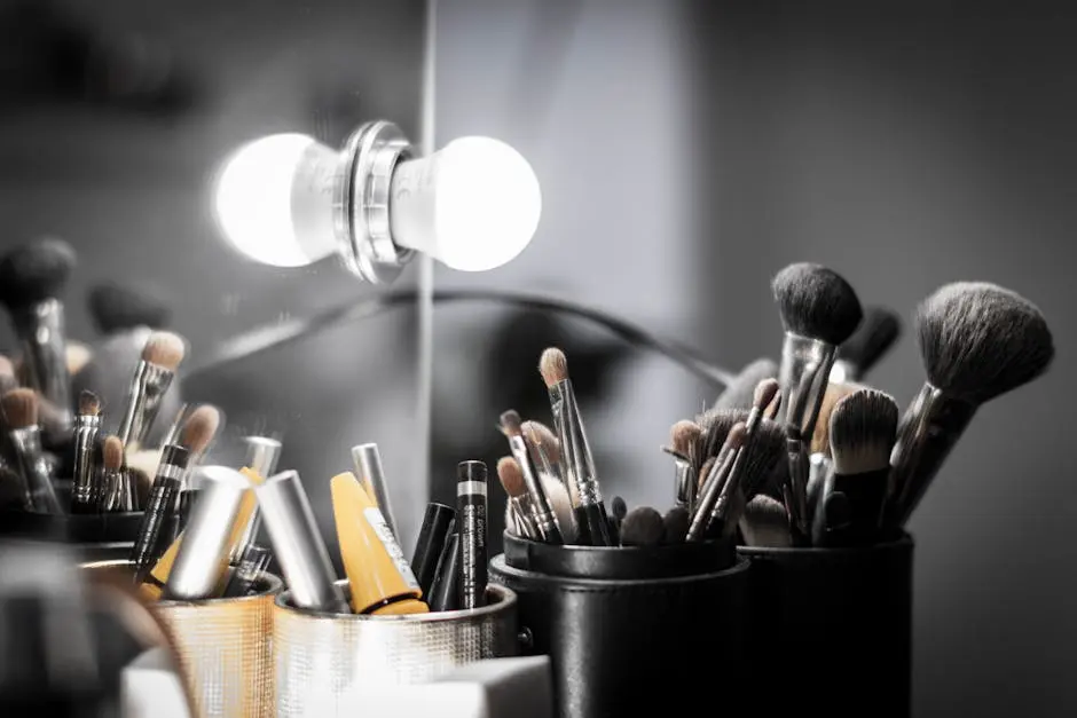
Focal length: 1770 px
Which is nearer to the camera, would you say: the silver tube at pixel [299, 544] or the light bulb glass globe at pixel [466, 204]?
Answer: silver tube
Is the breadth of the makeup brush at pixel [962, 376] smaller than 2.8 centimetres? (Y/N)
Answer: N
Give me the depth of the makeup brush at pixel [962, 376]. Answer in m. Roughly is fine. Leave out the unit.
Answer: 0.79
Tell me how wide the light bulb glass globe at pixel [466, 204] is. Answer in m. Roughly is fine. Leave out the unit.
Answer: 0.06
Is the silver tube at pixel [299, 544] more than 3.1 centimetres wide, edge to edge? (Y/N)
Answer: N
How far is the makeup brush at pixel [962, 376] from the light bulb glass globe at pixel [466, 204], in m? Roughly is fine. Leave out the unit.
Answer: 0.23
